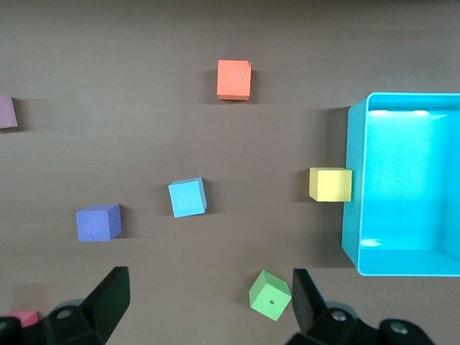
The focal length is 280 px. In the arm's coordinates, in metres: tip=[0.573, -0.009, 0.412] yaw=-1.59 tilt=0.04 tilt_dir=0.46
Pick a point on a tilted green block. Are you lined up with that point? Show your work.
Tilted green block: at (270, 295)
Where the gripper would land: (228, 185)
Offset right in the picture ≈ 0.083 m
Offset up in the picture ≈ -0.210 m
Picture right, in the arm's axes = (cos(yaw), sin(yaw)) = (cos(-1.59), sin(-1.59)) = (-0.019, -1.000)
Picture up, in the arm's axes = (-sin(yaw), cos(yaw)) = (1.000, -0.019)
Move = offset right · picture right + offset up · picture up = 0.083 · (-0.019, -1.000) + (-0.210) · (1.000, -0.019) = (-0.212, -0.079) m
Goal = tip + move = (0.573, -0.009) + (-0.212, -0.079) = (0.361, -0.088) m
Length of the move = √((-0.212)² + (-0.079)²) = 0.226 m
Lined up (within 0.02 m)? 0.226 ≥ 0.02, so no
